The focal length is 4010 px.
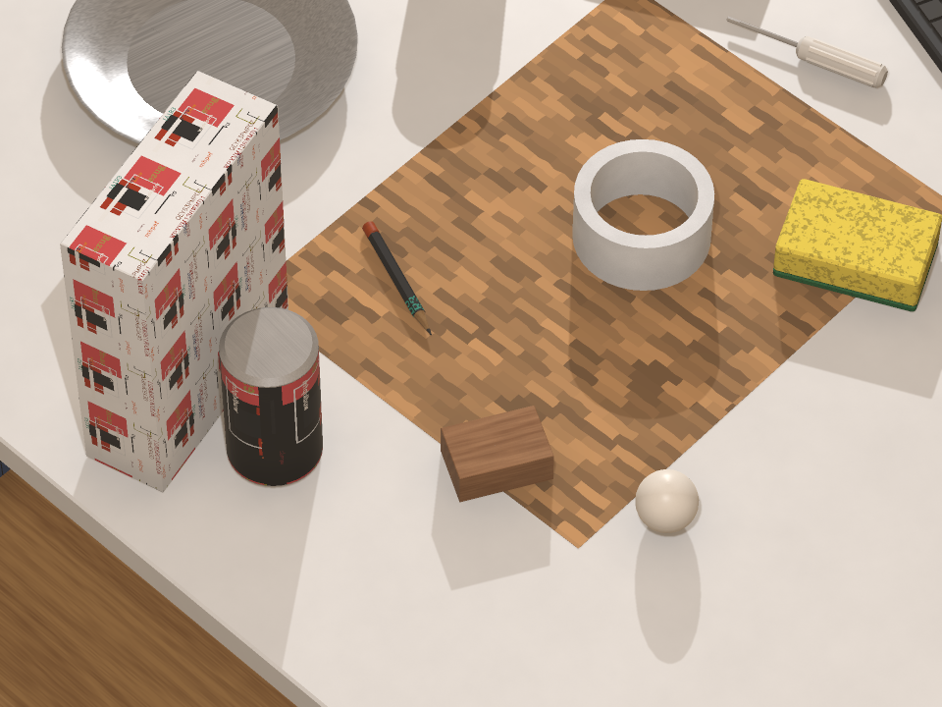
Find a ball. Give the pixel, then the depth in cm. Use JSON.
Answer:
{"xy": [666, 501], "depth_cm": 267.4}

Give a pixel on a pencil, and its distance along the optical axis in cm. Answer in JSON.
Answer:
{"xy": [395, 274], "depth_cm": 282.6}

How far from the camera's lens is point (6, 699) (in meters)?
3.686

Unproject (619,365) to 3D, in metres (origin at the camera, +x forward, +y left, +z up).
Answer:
(2.790, -0.103, -0.009)

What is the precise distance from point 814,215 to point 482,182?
24.3 cm

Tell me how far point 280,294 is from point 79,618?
1037mm

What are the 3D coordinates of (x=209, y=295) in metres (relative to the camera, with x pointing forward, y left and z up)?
(2.651, 0.173, 0.039)

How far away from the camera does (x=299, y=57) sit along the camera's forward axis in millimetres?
2953

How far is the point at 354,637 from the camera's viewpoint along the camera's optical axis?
2.654m

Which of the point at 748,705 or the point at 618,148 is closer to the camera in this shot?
the point at 748,705

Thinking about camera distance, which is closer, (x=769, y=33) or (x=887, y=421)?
(x=887, y=421)

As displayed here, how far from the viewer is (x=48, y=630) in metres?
3.732

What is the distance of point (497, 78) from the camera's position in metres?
2.948

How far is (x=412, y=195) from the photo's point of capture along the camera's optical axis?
113.41 inches

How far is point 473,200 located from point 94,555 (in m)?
1.018

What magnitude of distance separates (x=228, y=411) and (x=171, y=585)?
0.123 meters

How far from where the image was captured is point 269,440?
8.790 ft

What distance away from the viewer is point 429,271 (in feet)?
9.315

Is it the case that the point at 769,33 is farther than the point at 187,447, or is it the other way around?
the point at 769,33
